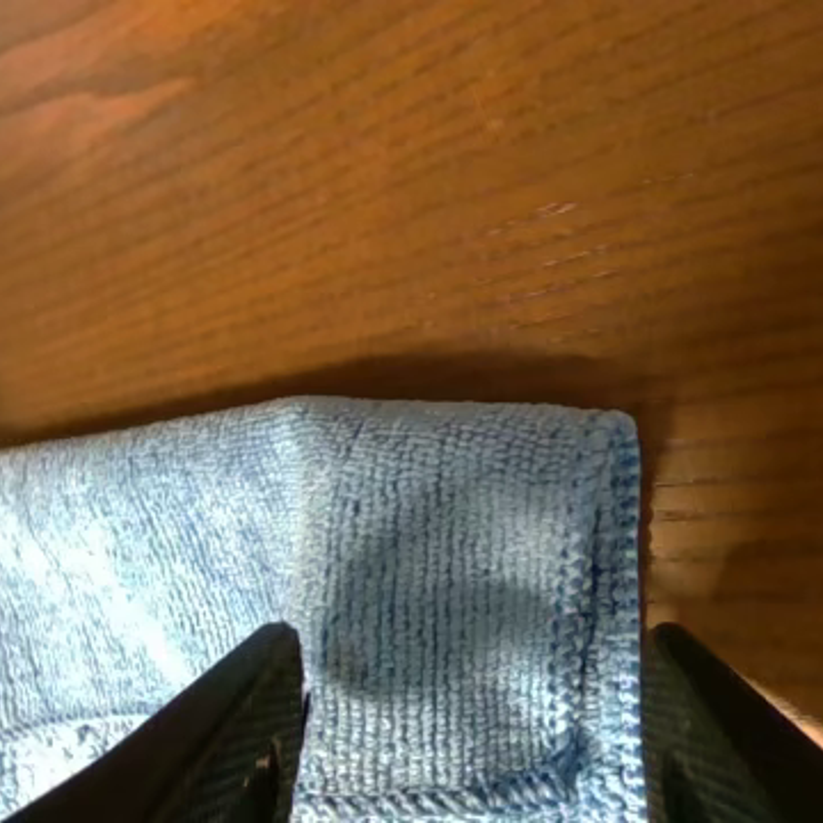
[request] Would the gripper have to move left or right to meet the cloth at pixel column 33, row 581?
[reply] Left
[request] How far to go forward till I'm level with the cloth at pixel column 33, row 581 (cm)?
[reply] Approx. 6.2cm
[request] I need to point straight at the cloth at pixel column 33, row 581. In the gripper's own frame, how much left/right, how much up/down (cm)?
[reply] Left: 9.8cm, down: 3.3cm
